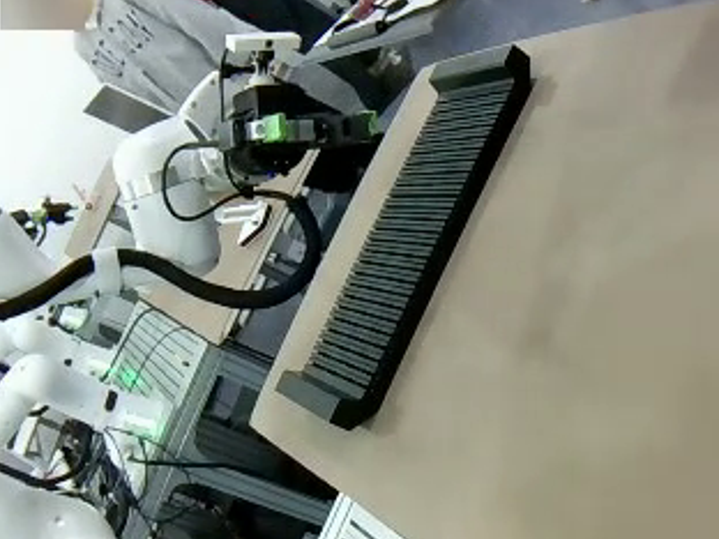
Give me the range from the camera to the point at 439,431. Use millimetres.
786 millimetres
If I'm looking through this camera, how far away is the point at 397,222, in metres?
1.015 metres
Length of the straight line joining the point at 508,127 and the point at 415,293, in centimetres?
22.1 centimetres
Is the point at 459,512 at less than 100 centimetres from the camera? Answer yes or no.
yes
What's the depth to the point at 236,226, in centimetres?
222.4 centimetres
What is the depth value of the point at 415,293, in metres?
0.908 metres
